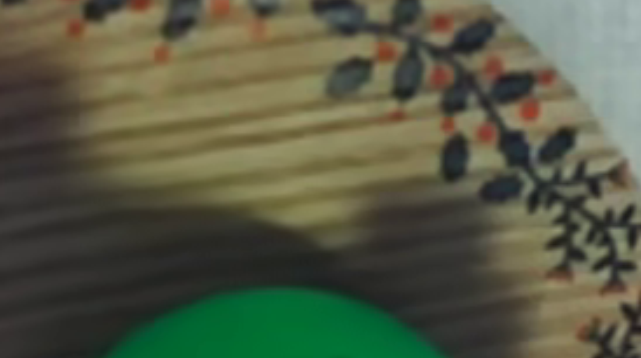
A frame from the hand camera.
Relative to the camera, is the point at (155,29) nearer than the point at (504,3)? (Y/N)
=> Y.
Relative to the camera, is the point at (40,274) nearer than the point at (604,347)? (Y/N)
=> Y.
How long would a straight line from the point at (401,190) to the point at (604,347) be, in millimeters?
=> 61 mm.
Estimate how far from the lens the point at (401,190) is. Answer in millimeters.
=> 165 mm.
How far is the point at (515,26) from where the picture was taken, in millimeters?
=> 173 mm.
